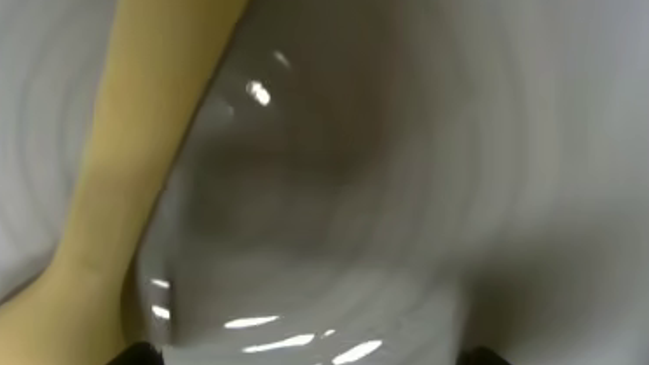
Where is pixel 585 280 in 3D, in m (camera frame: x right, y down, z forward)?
(0.042, 0.016, 0.093)

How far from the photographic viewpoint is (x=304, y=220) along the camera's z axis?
0.303 feet

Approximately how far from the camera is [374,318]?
9.8 cm

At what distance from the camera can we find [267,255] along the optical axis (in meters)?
0.095

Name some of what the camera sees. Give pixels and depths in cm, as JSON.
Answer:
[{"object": "yellow spoon", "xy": [173, 117], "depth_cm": 8.7}]

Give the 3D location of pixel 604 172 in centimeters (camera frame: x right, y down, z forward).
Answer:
(4.3, -0.2, 8.8)

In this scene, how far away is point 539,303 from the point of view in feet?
0.313

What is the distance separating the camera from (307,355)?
10.1 cm

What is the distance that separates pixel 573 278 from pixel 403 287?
2.7 centimetres

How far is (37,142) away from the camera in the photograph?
9.1 centimetres

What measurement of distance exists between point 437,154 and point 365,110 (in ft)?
0.043

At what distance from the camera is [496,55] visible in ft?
0.272

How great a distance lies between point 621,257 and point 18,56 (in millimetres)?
100

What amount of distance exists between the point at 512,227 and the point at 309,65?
0.041 m

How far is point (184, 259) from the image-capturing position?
9.6cm
